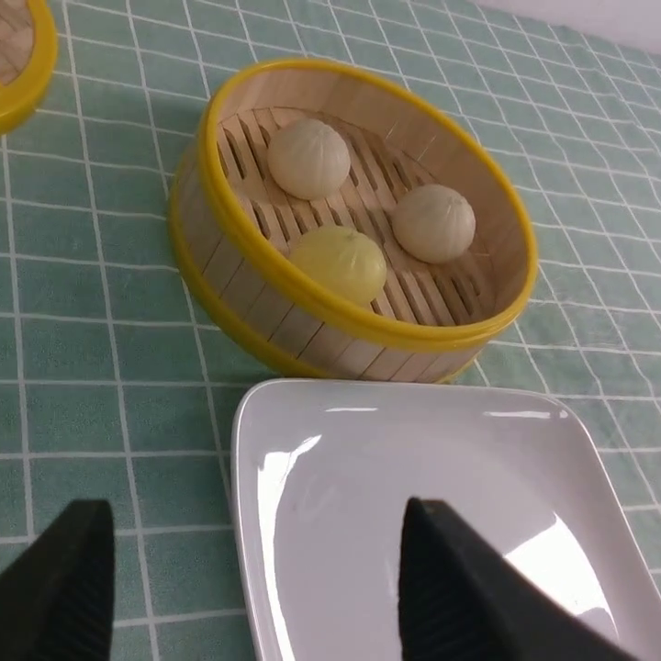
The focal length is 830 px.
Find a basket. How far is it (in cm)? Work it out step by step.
Pixel: (412, 338)
Edge pixels: (198, 130), (494, 336)
Size in the image = sqrt((494 - 198)^2 + (336 - 130)^2) = 361 px
Actual size: about 20.0 cm
Distance from the camera = focal length * actual size / size in the image = 830 * 20.0 / 361 = 46.0 cm
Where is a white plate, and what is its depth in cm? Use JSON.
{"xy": [347, 446], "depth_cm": 44.7}
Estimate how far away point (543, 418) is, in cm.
49.5
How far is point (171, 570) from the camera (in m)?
0.38
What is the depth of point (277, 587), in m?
0.38
